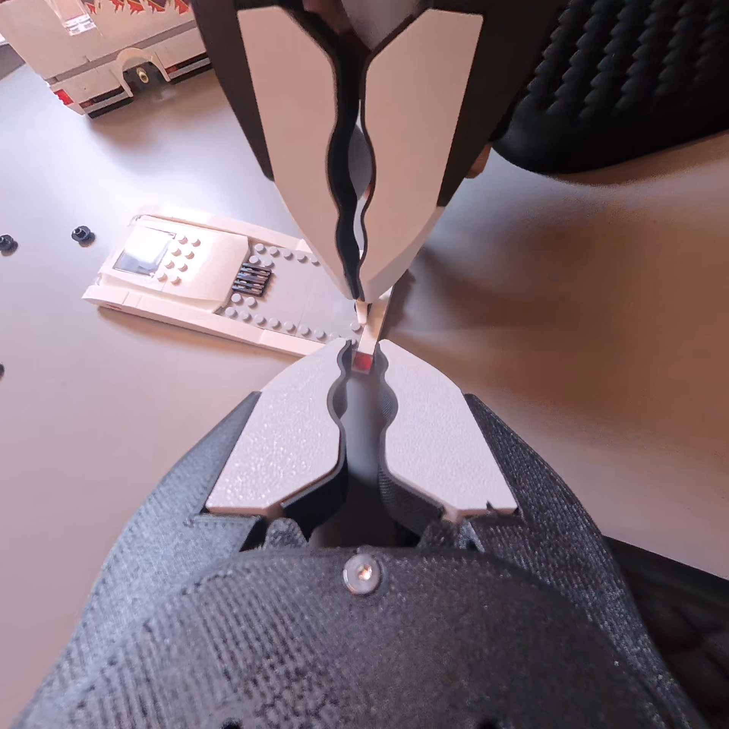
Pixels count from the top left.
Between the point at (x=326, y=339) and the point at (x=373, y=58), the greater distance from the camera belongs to the point at (x=326, y=339).
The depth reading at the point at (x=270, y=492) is 7 cm.
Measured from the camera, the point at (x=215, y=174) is 20 cm away.
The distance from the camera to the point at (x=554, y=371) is 14 cm.
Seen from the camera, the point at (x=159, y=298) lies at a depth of 16 cm.
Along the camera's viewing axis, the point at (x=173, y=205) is 18 cm out.
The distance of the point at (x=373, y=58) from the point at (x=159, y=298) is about 14 cm.
